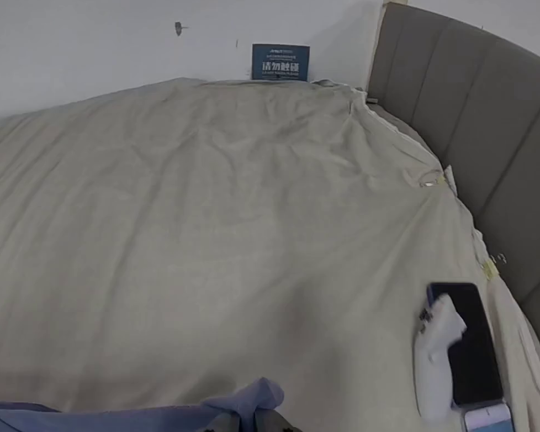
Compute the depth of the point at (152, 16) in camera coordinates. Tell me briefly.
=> It's 80.1 cm away.
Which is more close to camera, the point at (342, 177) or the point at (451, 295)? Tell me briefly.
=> The point at (451, 295) is closer.
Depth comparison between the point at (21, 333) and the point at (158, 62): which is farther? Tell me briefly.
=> Looks like the point at (158, 62).
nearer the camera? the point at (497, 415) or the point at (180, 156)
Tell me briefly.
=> The point at (497, 415) is closer.
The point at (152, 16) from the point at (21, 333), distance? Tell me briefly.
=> They're about 91.0 cm apart.
